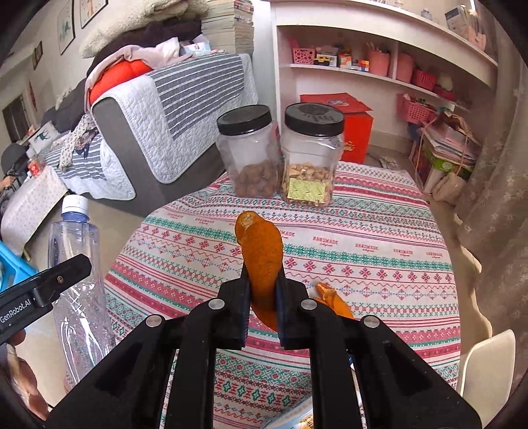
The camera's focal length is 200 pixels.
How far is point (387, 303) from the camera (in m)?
0.229
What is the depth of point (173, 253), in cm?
31.3
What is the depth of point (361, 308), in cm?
23.3
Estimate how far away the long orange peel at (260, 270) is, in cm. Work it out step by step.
Real size ≈ 1.8 cm
Edge pixels: (248, 273), (282, 266)
Size in pixels = √((282 − 248)² + (273 − 266)²) = 35 px
Depth = focal length × real size ÷ size in pixels = 200 × 1.8 ÷ 35 = 10.3 cm
